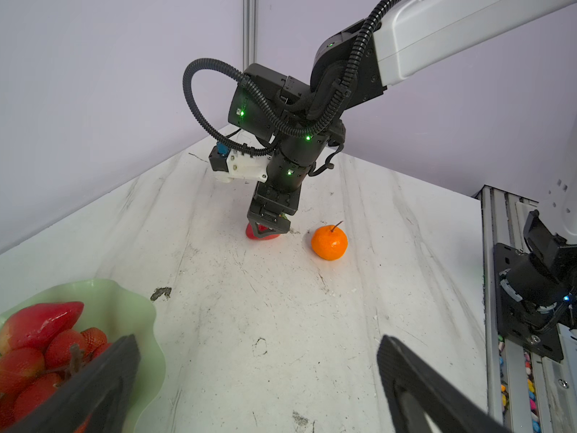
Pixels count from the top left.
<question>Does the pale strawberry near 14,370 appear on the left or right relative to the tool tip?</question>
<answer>left</answer>
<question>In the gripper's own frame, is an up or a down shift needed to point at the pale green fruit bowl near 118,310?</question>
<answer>down</answer>
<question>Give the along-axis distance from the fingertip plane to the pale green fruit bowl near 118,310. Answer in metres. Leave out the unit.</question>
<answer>0.168</answer>
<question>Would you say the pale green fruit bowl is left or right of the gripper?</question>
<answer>left</answer>
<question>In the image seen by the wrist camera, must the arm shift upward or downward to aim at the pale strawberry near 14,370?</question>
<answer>down</answer>
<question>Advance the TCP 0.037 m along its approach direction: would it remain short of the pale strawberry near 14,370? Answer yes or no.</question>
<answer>Yes</answer>
